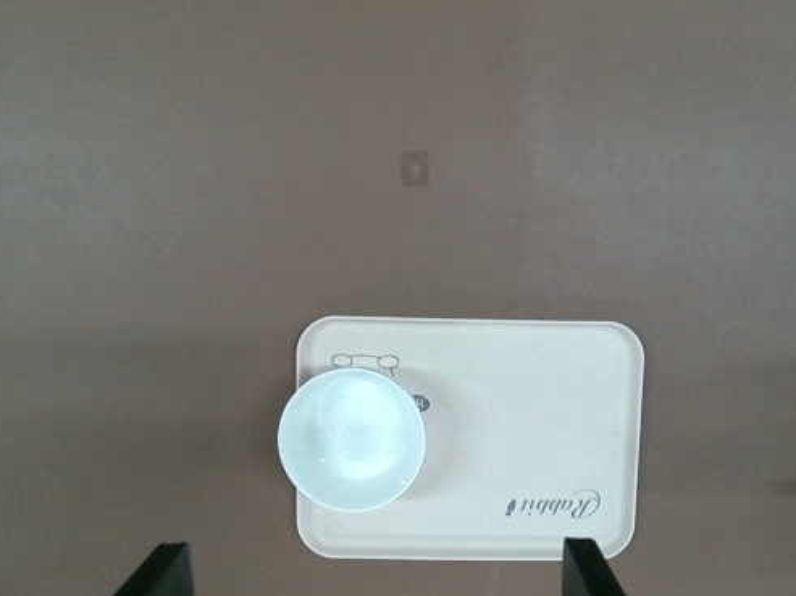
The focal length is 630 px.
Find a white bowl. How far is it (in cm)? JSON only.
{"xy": [351, 441], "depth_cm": 54.9}
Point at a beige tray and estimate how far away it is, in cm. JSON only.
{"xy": [544, 422], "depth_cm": 56.4}
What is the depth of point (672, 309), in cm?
55.7
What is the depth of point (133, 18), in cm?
52.9
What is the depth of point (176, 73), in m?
0.533
